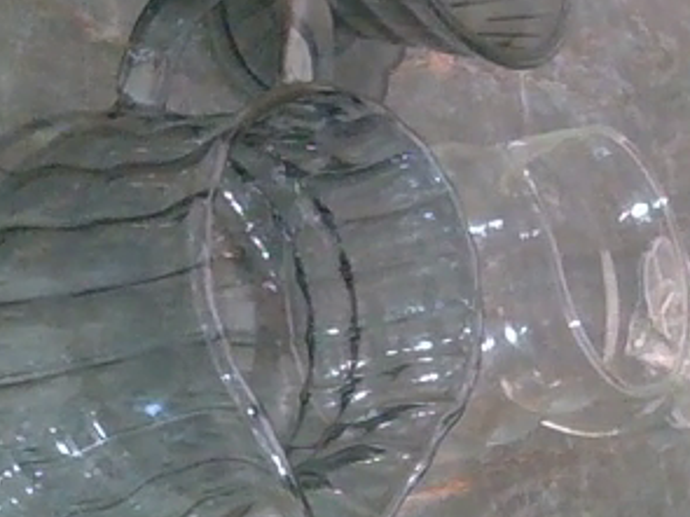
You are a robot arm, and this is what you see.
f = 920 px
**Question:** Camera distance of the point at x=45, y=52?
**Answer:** 24.5 centimetres.

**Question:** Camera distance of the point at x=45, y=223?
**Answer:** 18.1 centimetres.

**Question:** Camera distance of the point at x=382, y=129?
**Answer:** 19.5 centimetres.

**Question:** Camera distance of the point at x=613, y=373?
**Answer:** 24.2 centimetres.

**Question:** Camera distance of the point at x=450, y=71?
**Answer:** 38.0 centimetres.

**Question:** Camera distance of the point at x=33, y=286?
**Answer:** 17.8 centimetres.

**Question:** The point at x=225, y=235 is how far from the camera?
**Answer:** 26.6 centimetres.

